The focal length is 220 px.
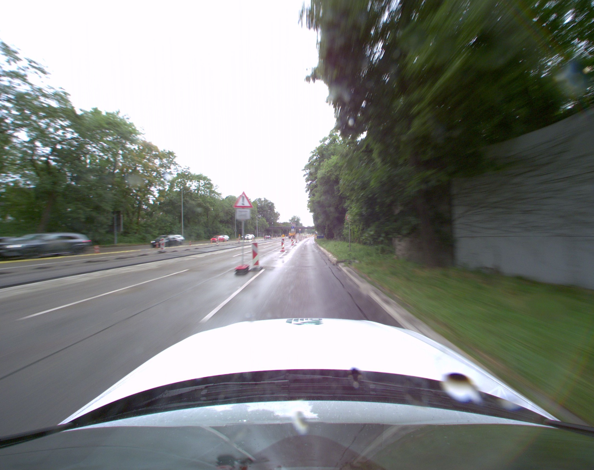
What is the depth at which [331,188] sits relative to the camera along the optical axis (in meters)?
31.7

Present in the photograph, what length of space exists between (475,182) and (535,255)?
9.05ft

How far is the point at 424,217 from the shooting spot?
749cm

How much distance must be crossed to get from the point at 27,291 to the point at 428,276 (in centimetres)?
1126

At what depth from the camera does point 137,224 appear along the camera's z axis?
34861mm

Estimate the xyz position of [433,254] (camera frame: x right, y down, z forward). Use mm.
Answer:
(4349, 673, 7308)

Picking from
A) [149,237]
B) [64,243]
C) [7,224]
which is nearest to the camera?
[64,243]

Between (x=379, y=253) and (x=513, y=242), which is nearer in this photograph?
(x=513, y=242)

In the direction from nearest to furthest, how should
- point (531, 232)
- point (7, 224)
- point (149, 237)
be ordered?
point (531, 232), point (7, 224), point (149, 237)

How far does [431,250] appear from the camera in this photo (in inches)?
290

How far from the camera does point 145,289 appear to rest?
20.8 ft

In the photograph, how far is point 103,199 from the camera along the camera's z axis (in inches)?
971

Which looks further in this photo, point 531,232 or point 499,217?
point 499,217

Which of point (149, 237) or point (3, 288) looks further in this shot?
point (149, 237)

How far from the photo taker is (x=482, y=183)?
24.8 ft

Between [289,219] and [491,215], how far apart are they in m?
39.3

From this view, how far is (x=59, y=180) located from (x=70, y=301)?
25074mm

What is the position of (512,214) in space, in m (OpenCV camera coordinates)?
(6.64, -0.59, 6.97)

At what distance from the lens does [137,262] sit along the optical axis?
1262 cm

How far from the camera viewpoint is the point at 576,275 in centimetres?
562

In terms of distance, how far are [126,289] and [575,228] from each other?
12.1m

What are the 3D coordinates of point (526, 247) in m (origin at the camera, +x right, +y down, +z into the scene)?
(6.79, 0.41, 6.72)

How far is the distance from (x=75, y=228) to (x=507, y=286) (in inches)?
1384
